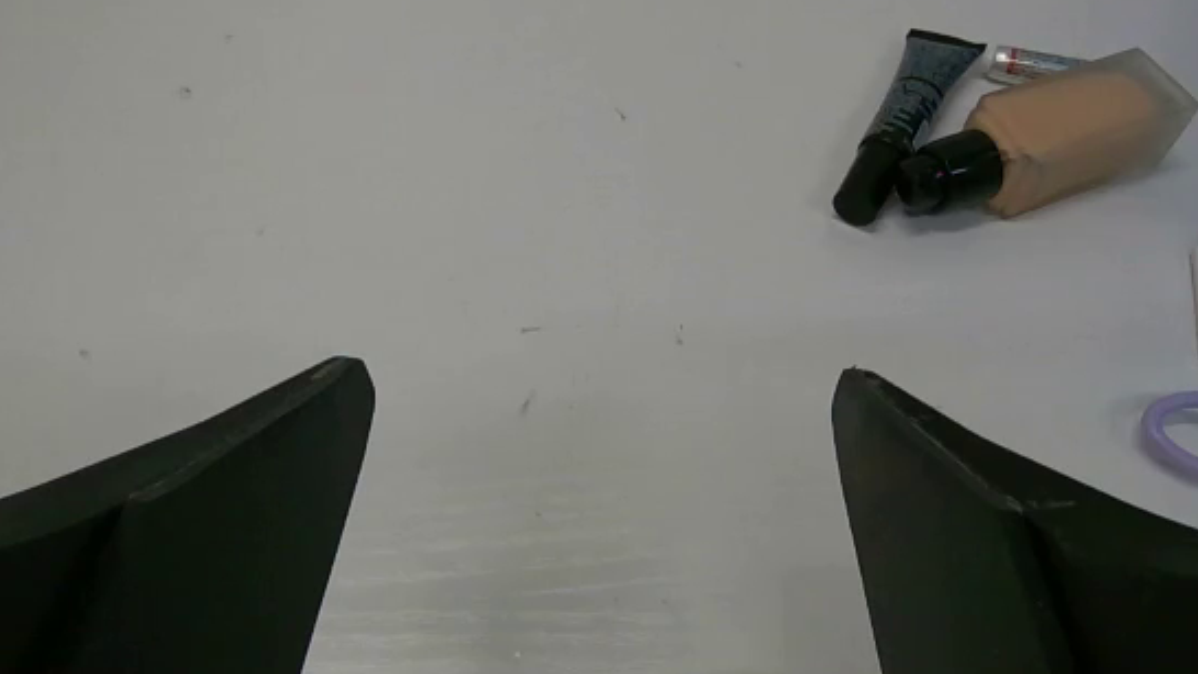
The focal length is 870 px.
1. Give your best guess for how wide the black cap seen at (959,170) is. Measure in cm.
2.1 centimeters, roughly.
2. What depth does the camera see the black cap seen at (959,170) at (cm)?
27.1 centimeters from the camera.
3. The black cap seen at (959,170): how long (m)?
Looks like 0.034 meters.
